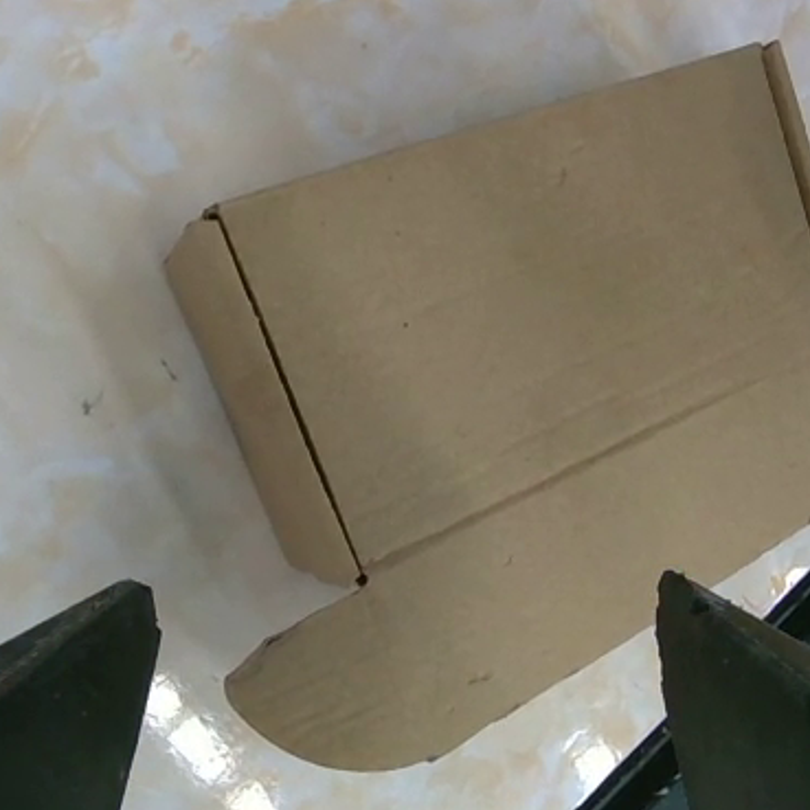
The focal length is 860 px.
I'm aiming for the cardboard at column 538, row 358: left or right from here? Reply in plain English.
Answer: The cardboard at column 538, row 358 is positioned to the gripper's right.
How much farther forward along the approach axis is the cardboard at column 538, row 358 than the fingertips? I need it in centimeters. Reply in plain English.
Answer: The forward distance from the fingertips along the approach axis to the cardboard at column 538, row 358 is 8.6 centimeters.
